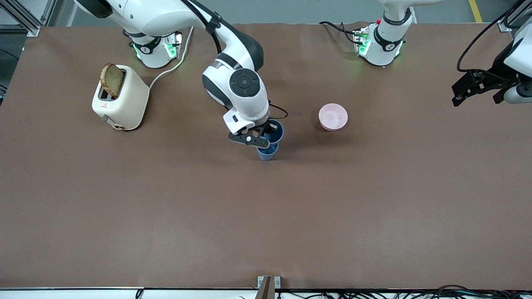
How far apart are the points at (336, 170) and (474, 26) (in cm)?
105.4
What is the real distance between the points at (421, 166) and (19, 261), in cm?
156.9
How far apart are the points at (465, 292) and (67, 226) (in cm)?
145.8
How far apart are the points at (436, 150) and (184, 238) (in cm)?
106.6
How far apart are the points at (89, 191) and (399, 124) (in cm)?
131.2
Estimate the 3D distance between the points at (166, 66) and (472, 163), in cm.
140.1
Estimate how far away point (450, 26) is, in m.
1.361
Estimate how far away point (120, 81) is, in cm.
107.7
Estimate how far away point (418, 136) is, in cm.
114.9
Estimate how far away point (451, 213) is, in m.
1.035
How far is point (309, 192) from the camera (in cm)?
107.4
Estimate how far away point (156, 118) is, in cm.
121.2
